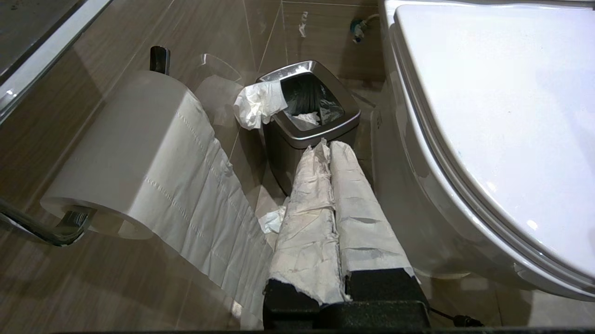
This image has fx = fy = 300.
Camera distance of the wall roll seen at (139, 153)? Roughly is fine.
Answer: 0.19 m
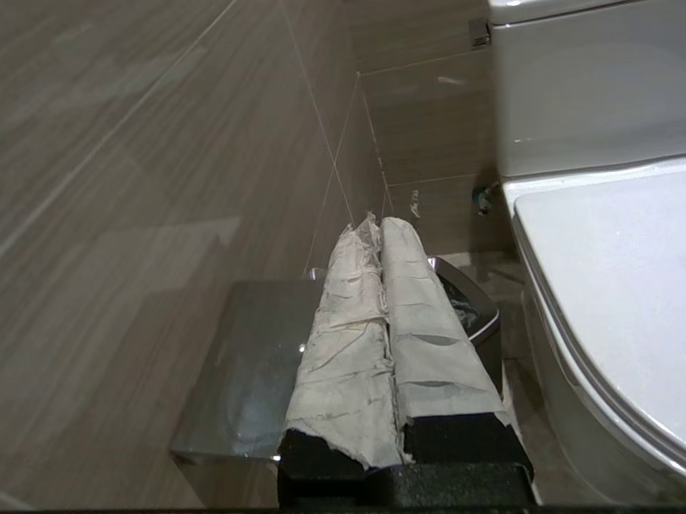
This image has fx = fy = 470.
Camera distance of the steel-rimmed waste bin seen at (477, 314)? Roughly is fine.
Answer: 0.88 m
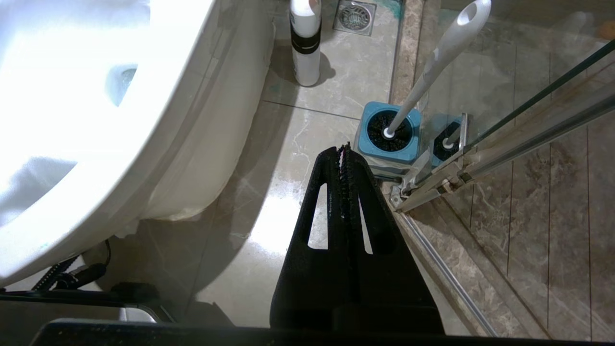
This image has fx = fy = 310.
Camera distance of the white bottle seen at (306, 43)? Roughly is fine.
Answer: 0.60 m
